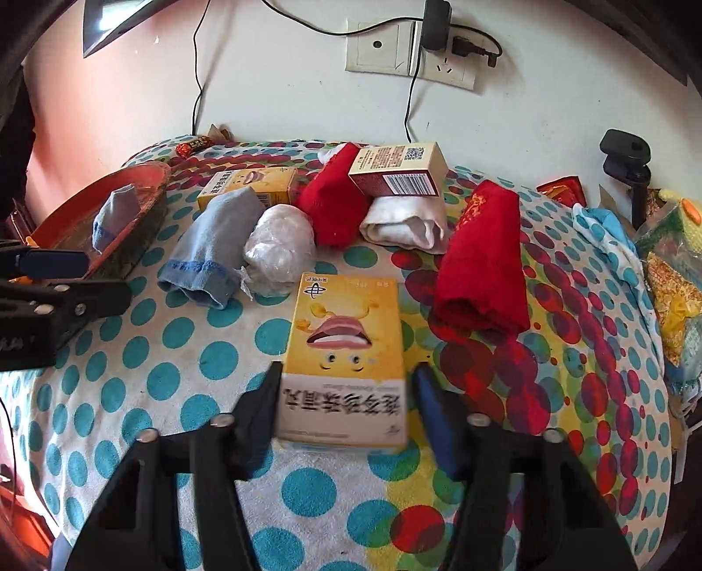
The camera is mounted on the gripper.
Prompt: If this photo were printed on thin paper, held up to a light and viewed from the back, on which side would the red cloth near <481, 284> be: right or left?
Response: left

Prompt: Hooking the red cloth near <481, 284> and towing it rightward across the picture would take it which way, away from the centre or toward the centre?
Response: away from the centre

